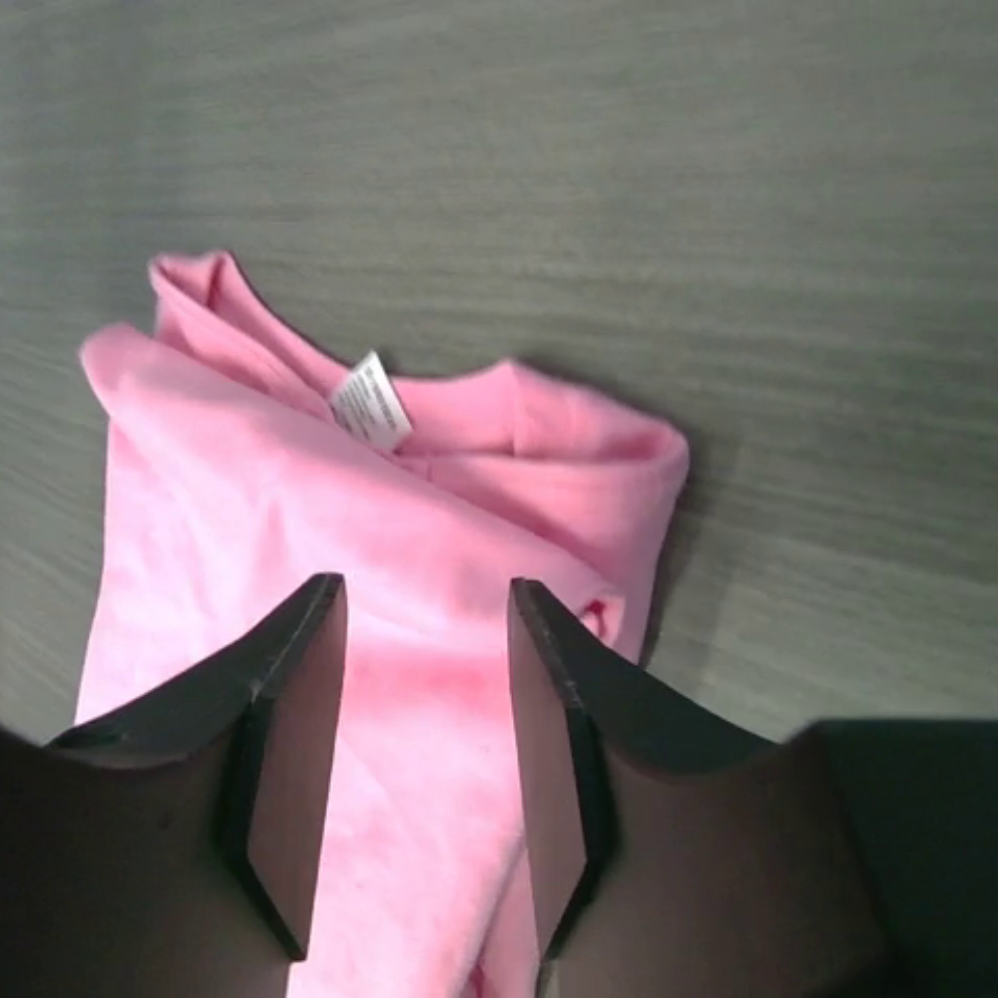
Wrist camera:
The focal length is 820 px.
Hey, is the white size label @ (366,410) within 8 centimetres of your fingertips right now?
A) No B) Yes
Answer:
A) No
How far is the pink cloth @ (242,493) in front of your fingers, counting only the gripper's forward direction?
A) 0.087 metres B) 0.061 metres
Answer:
A) 0.087 metres
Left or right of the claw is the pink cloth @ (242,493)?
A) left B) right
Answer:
A) left
